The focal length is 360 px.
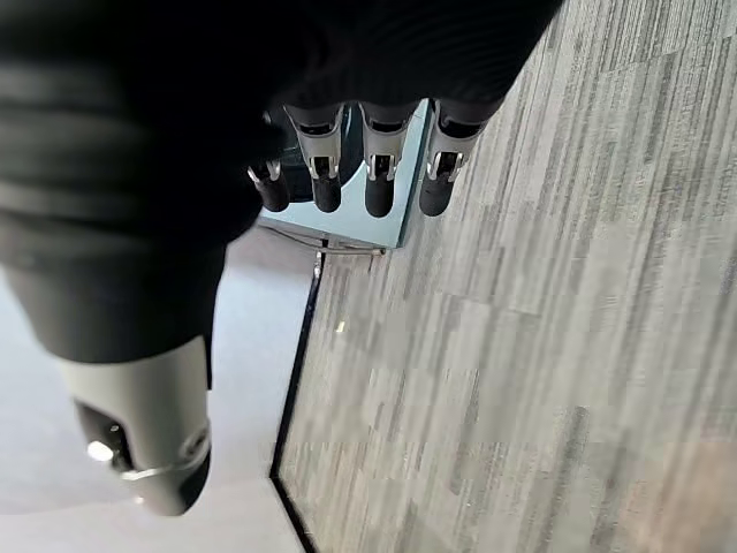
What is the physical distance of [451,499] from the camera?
825mm

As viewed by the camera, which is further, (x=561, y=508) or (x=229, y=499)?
(x=229, y=499)

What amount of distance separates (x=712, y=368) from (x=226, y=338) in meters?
1.334

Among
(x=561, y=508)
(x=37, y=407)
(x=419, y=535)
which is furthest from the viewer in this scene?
(x=37, y=407)

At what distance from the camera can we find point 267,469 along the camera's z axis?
63.20 inches

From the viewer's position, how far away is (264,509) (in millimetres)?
1441

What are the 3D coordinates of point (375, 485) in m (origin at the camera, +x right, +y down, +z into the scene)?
(0.072, 0.565, 1.077)

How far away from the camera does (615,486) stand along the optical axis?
547mm

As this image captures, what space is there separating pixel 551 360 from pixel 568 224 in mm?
248

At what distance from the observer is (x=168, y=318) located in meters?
0.067

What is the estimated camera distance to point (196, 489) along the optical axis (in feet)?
0.300

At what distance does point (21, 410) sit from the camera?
1142 mm

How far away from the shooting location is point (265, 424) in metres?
1.555

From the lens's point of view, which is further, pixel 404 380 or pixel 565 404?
pixel 404 380

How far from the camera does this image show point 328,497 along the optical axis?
1.306m

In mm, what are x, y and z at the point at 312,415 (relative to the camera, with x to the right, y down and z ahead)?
(-159, 494, 1482)

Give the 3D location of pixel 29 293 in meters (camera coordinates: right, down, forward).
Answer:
(-0.053, 0.000, 0.060)

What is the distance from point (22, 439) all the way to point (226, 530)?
28.72 inches

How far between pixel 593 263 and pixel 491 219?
251 mm

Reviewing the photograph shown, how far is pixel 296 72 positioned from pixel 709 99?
2.341ft

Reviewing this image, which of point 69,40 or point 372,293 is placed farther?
point 372,293

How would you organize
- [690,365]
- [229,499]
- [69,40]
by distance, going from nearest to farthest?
1. [69,40]
2. [690,365]
3. [229,499]

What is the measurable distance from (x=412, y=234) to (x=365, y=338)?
381mm
